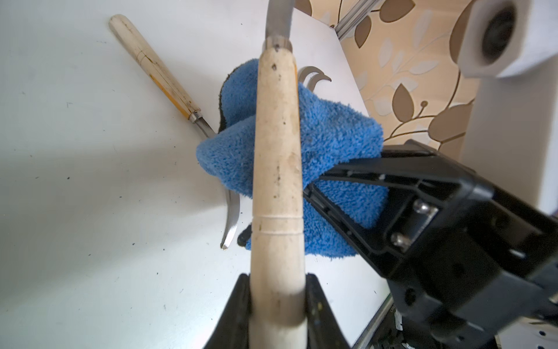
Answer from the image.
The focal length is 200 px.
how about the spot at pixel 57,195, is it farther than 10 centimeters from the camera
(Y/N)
Y.

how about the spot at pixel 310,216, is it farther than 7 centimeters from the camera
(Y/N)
Y.

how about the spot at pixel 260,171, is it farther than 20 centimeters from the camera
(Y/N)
N.

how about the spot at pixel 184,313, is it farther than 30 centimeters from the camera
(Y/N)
N.

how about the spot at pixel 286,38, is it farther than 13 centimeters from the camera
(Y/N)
N.

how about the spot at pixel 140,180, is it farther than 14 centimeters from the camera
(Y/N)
Y.

